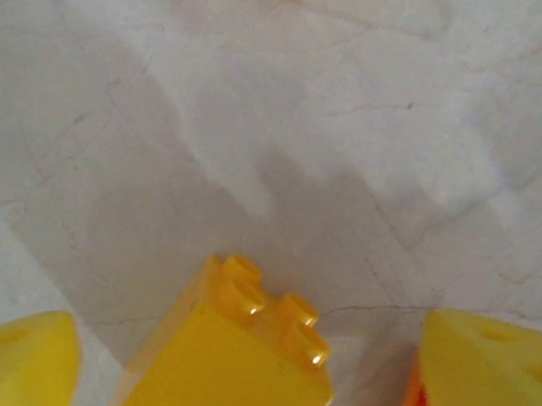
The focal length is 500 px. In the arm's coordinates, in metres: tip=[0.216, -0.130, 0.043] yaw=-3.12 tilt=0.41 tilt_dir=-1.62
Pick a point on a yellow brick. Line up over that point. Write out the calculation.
Yellow brick: pixel (230, 373)
Spot straight below the gripper: (248, 336)
Offset right in the image ≈ -0.004 m
Offset up in the image ≈ -0.005 m
Image right, in the arm's axes = (cos(yaw), sin(yaw)) = (cos(-3.12), sin(-3.12)) = (-1.000, -0.022)
Image up, in the arm's axes = (-sin(yaw), cos(yaw)) = (0.022, -1.000)
Move = offset right · image right + offset up · image up = -0.004 · (-1.000, -0.022) + (-0.005) · (0.022, -1.000) = (0.004, 0.005) m
Goal = tip + move = (0.216, -0.130) + (0.004, 0.005) = (0.220, -0.125) m
Distance to move = √(0.004² + 0.005²) = 0.006 m
Already lined up (within 0.02 m)? 0.006 < 0.02, so yes
